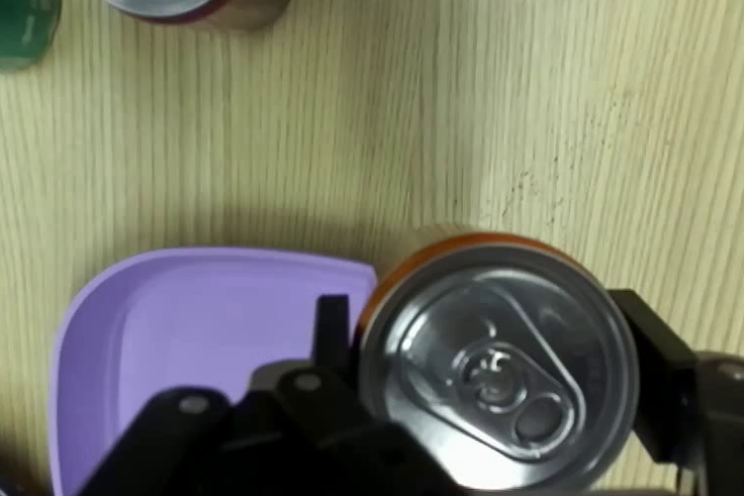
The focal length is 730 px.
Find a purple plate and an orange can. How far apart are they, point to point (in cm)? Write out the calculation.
Purple plate: pixel (212, 301), depth ≈ 33.7 cm
Orange can: pixel (498, 348), depth ≈ 14.4 cm
Offset in the image plane ≈ 9.1 cm
Depth offset = 33.7 - 14.4 = 19.3 cm
Total distance = sqrt(offset in the image plane^2 + depth offset^2) = sqrt(9.1^2 + 19.3^2) = 21.3 cm
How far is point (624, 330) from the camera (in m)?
0.143
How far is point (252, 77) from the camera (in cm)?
31.1
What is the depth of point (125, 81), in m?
0.315
